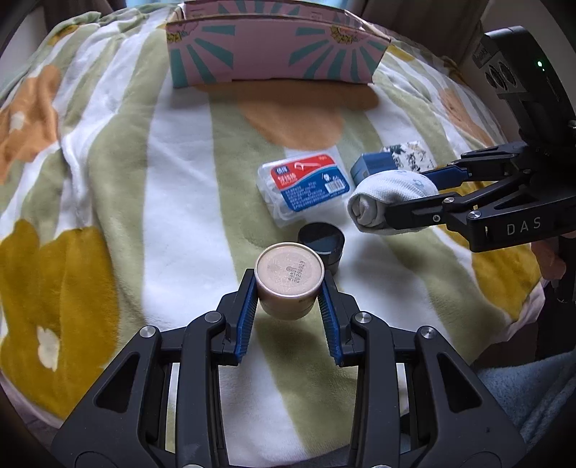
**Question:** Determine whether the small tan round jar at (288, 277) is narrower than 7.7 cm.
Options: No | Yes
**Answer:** Yes

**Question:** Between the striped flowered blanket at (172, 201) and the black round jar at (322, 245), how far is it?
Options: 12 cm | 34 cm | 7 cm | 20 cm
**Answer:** 12 cm

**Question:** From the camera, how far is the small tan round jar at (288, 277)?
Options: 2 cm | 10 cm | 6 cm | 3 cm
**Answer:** 10 cm

